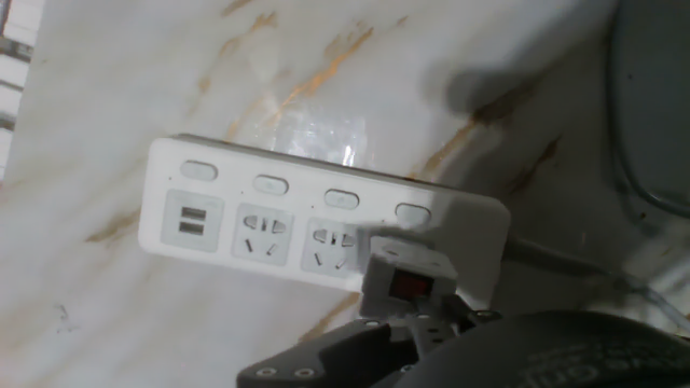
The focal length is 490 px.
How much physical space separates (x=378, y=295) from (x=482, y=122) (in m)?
0.146

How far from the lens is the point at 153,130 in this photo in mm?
312

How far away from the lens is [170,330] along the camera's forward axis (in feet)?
1.088

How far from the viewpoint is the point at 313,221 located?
0.939 feet

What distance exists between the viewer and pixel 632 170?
0.307 m

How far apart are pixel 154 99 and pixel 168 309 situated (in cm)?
13.9

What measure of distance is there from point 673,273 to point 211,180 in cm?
29.8

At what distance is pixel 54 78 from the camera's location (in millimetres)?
310

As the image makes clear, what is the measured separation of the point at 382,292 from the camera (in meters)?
0.216

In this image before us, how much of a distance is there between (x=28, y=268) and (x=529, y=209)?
334mm

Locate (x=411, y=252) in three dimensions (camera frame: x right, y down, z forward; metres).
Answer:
(0.030, 0.028, 0.244)

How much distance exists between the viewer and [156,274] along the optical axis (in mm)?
326

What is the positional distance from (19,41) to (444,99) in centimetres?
27.0

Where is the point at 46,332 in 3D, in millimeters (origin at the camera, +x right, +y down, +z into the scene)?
(-208, 93, 334)

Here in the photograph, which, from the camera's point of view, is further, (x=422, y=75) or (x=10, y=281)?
(x=10, y=281)

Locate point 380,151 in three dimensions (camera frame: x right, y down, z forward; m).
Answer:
(0.018, -0.029, 0.311)

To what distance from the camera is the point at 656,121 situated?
304mm

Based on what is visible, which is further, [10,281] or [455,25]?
[10,281]

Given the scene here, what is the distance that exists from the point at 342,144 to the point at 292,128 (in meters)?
0.033

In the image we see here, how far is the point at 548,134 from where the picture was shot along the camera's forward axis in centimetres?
30.7
